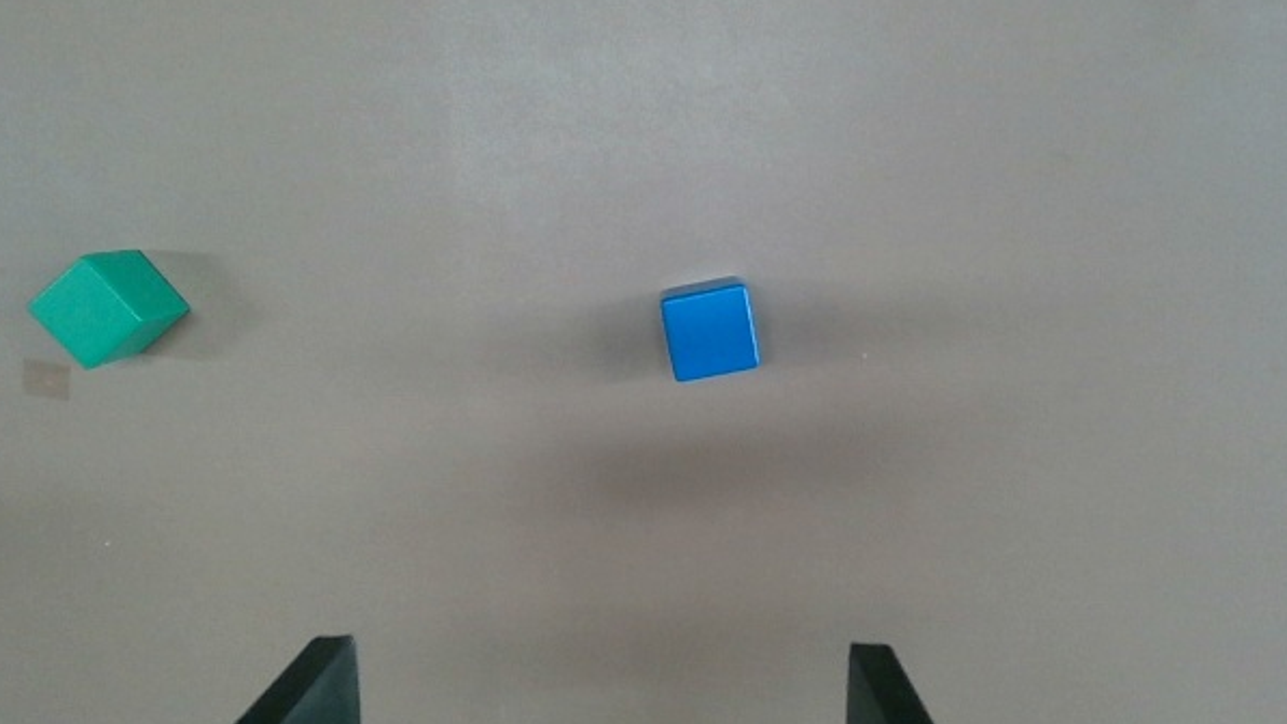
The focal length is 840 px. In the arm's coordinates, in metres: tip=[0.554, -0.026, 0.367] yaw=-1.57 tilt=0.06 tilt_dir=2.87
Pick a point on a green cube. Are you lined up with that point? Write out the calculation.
Green cube: pixel (111, 304)
Going straight down, the gripper lands at: (651, 351)
Offset right in the picture ≈ -0.308 m
Offset up in the picture ≈ 0.039 m
Picture right, in the arm's axes = (cos(yaw), sin(yaw)) = (cos(-1.57), sin(-1.57)) = (0.001, -1.000)
Picture up, in the arm's axes = (-sin(yaw), cos(yaw)) = (1.000, 0.001)
Move = offset right * picture right + offset up * picture up = -0.308 * (0.001, -1.000) + 0.039 * (1.000, 0.001) = (0.039, 0.308) m
Target = tip + move = (0.554, -0.026) + (0.039, 0.308) = (0.593, 0.282) m
Length of the move = sqrt(0.039^2 + 0.308^2) = 0.310 m
Lined up (within 0.02 m)? 0.310 >= 0.02, so no
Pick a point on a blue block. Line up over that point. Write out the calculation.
Blue block: pixel (710, 319)
Going straight down, the gripper lands at: (651, 351)
Offset right in the picture ≈ 0.035 m
Offset up in the picture ≈ 0.026 m
Picture right, in the arm's axes = (cos(yaw), sin(yaw)) = (cos(-1.57), sin(-1.57)) = (0.001, -1.000)
Picture up, in the arm's axes = (-sin(yaw), cos(yaw)) = (1.000, 0.001)
Move = offset right * picture right + offset up * picture up = 0.035 * (0.001, -1.000) + 0.026 * (1.000, 0.001) = (0.026, -0.035) m
Target = tip + move = (0.554, -0.026) + (0.026, -0.035) = (0.580, -0.061) m
Length of the move = sqrt(0.026^2 + (-0.035)^2) = 0.044 m
Already lined up (within 0.02 m)? 0.044 >= 0.02, so no
